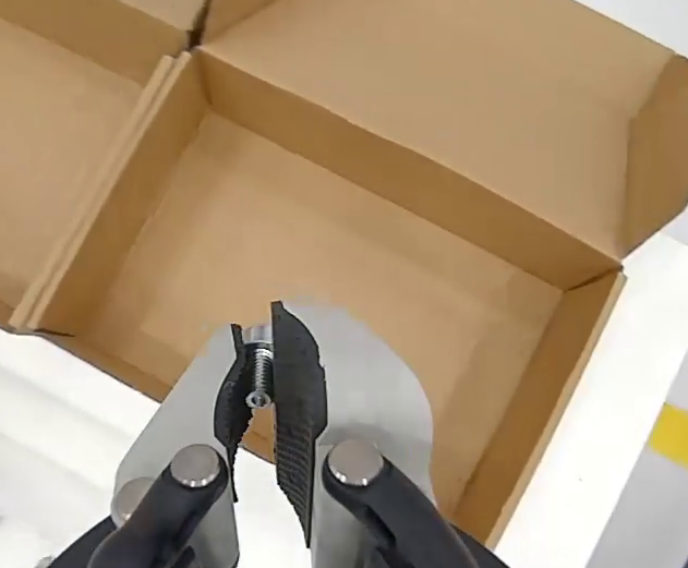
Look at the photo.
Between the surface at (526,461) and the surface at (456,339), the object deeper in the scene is the surface at (456,339).
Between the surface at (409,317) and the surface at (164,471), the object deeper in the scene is the surface at (409,317).
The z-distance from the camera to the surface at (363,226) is 404 mm.
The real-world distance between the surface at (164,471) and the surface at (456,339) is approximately 326 mm.
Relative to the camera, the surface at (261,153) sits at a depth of 410 mm.
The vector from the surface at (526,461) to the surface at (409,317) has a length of 129 mm.
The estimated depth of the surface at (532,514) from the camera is 373 mm.
